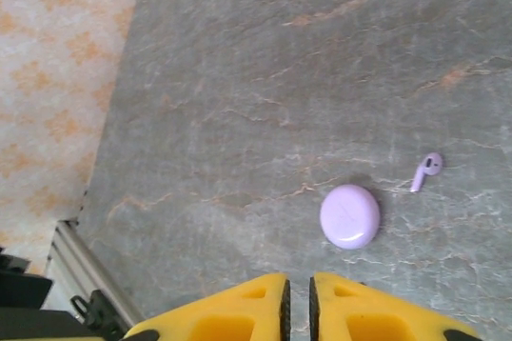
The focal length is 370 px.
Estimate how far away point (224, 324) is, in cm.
7.1
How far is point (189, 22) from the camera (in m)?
0.495
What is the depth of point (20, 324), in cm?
10.4
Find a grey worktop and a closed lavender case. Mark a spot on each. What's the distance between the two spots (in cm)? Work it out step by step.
Grey worktop: at (371, 38), depth ≈ 31.2 cm
Closed lavender case: at (349, 215), depth ≈ 28.0 cm
Offset across the image ≈ 14.5 cm
Depth offset = 31.2 − 28.0 = 3.2 cm
Total distance = √(offset across the image² + depth offset²) = √(14.5² + 3.2²) = 14.8 cm
